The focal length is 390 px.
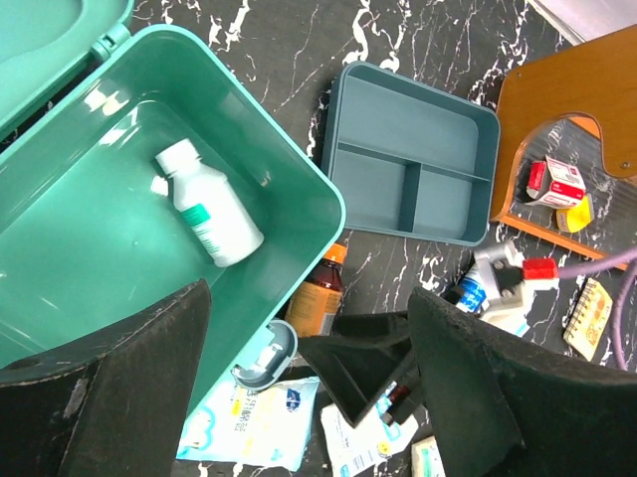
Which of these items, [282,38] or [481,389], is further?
[282,38]

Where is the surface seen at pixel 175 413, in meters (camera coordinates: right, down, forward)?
(-0.040, 0.051, 0.114)

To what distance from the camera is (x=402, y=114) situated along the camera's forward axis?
0.415 meters

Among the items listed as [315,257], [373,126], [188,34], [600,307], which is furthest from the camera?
[600,307]

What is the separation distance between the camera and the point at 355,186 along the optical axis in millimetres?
396

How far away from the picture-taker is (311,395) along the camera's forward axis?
1.222 ft

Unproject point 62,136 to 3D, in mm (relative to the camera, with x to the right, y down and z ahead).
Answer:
(-139, -58, 215)

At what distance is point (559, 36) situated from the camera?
523mm

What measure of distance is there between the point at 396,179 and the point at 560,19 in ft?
1.158

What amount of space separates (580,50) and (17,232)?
0.540 metres

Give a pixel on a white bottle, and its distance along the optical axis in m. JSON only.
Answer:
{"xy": [208, 214], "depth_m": 0.293}

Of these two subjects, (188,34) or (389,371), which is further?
(389,371)

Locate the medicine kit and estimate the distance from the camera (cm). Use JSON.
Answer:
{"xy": [298, 178], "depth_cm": 26.5}

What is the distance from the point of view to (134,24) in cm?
30.0

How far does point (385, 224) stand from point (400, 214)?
0.021 metres

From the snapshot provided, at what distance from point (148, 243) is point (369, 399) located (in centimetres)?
20.9

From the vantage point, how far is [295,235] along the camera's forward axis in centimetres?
29.4

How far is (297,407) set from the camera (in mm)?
362

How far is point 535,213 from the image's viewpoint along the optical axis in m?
0.524
